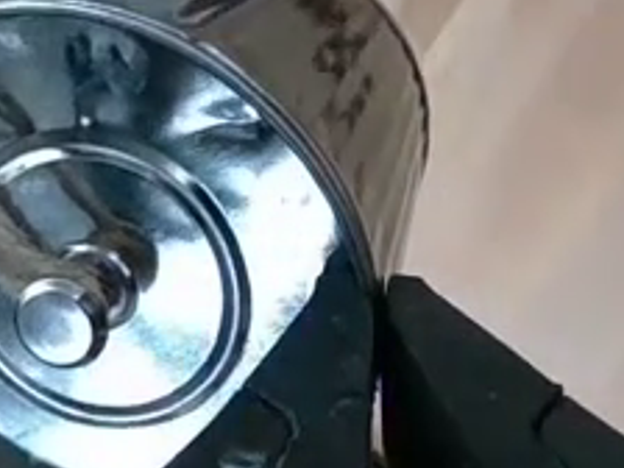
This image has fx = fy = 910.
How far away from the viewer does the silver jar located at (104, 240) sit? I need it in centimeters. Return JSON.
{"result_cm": 11.5}
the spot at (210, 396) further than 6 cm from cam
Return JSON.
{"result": true}
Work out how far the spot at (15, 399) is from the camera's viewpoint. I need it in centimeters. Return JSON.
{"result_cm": 13.0}
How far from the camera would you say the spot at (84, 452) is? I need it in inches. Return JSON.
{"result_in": 5.1}
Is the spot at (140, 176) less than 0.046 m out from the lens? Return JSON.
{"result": false}
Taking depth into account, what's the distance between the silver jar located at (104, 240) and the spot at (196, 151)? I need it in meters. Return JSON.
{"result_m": 0.017}
